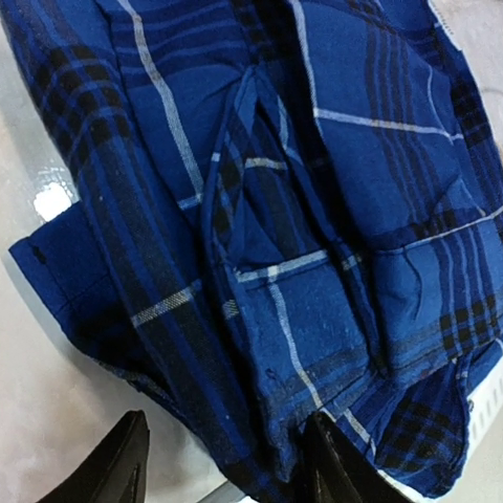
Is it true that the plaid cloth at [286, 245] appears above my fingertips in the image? Yes
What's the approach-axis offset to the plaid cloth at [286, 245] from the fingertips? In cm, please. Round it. 4 centimeters
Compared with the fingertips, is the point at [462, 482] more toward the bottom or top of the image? Bottom
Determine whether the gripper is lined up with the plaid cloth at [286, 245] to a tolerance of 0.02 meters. No
